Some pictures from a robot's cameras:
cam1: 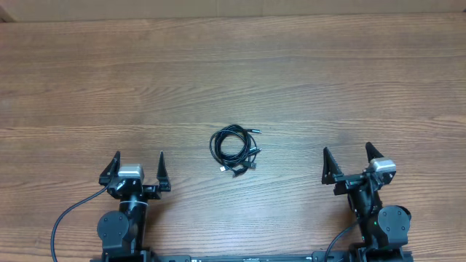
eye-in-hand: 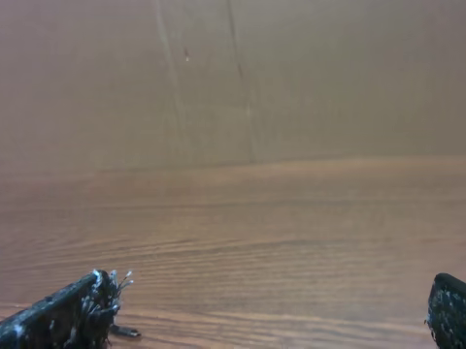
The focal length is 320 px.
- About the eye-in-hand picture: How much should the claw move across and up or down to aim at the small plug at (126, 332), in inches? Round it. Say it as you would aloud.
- left by six inches, then down by eight inches
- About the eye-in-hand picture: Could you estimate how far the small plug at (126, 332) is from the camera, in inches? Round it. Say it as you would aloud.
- twelve inches
